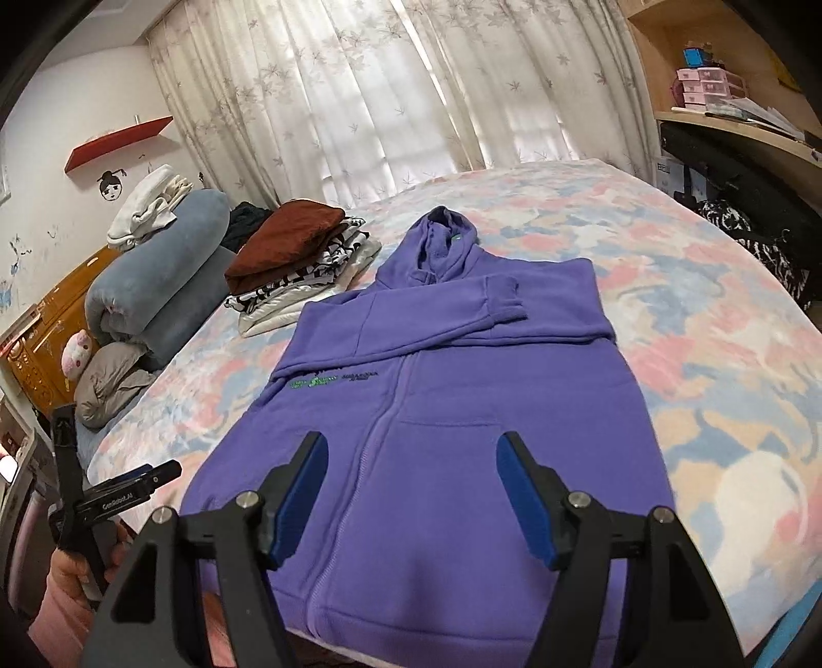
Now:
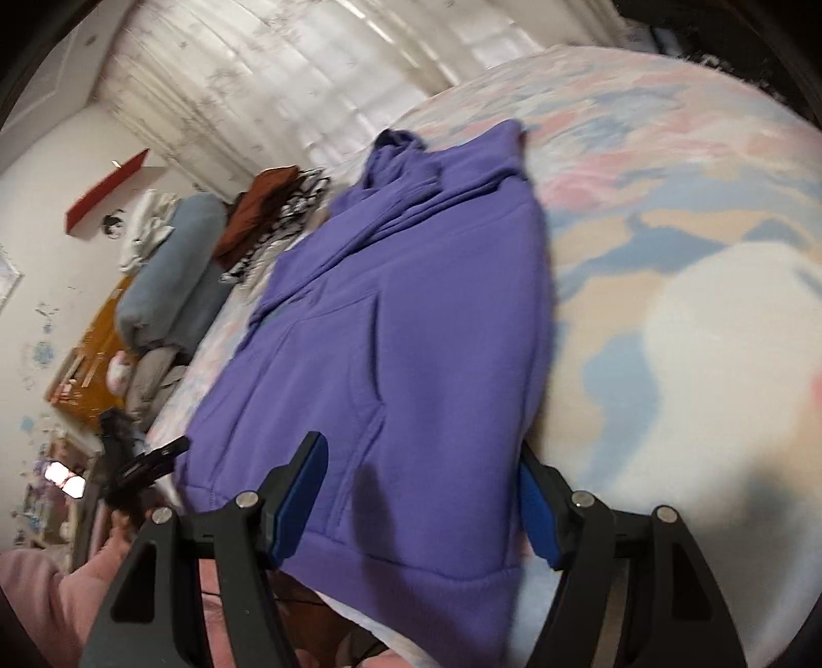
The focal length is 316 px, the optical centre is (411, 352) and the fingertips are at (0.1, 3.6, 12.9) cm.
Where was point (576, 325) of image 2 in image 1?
[680, 493]
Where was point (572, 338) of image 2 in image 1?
[679, 503]
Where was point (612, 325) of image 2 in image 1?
[694, 494]
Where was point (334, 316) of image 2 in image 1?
[450, 433]
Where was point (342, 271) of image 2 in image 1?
[426, 370]
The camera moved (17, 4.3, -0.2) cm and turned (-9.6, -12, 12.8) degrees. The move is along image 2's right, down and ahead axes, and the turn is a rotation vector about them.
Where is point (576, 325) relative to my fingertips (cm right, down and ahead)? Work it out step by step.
Match in image 1: (680, 493)
Lens distortion: too large to triangulate
Depth by eye ≈ 12.5 cm
Right of the camera ≈ 7.3 cm
Down from the camera ≈ -1.2 cm
Offset = (right, down, depth) - fingertips = (7.3, -1.2, 12.5) - (0.1, 3.6, 12.9) = (7.2, -4.8, -0.4) cm
Between the fingers? no
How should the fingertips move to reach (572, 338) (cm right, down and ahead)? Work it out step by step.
Match in image 1: (679, 503)
Lens distortion: too large to triangulate
Depth by eye ≈ 12.2 cm
Right of the camera ≈ 6.9 cm
Down from the camera ≈ -0.6 cm
Offset = (right, down, depth) - fingertips = (6.9, -0.6, 12.2) - (0.1, 3.6, 12.9) = (6.8, -4.2, -0.7) cm
Between the fingers? no
